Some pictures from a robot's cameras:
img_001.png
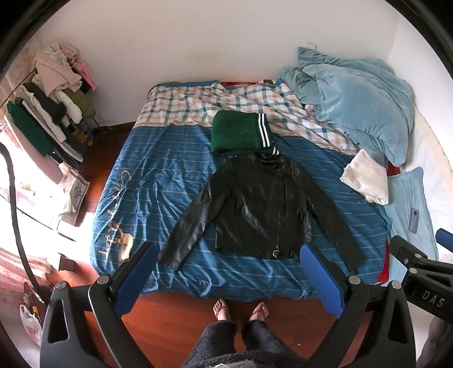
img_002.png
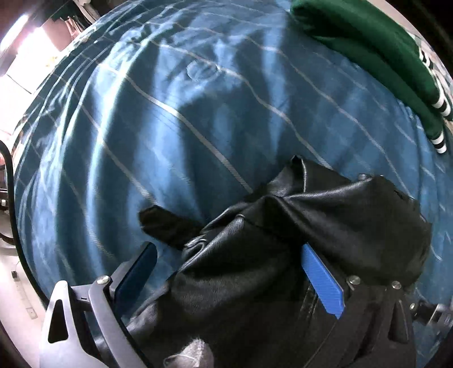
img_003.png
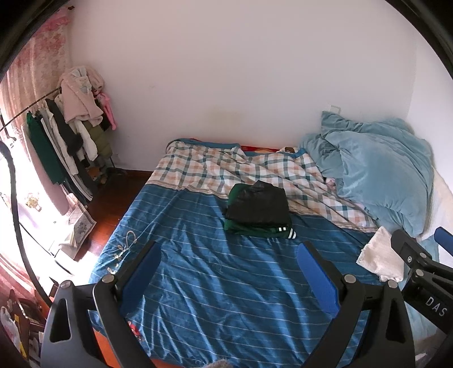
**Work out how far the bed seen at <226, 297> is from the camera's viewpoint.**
The distance between the camera and the bed seen at <226, 297> comes out to 61.2 cm.

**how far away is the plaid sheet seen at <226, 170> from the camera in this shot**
In this image, the depth of the plaid sheet seen at <226, 170> is roughly 117.2 cm.

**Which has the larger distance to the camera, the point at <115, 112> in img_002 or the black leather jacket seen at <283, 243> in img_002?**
Between the point at <115, 112> in img_002 and the black leather jacket seen at <283, 243> in img_002, the more distant from the lens is the point at <115, 112> in img_002.

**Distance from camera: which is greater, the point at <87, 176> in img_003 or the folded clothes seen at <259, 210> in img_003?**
Depth comparison of the point at <87, 176> in img_003 and the folded clothes seen at <259, 210> in img_003: the farther is the point at <87, 176> in img_003.

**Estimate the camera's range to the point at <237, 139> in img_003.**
The point at <237, 139> in img_003 lies at roughly 137.1 cm from the camera.

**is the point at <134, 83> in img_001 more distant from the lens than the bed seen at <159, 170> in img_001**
yes

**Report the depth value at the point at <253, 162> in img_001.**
The distance between the camera and the point at <253, 162> in img_001 comes out to 84.3 cm.

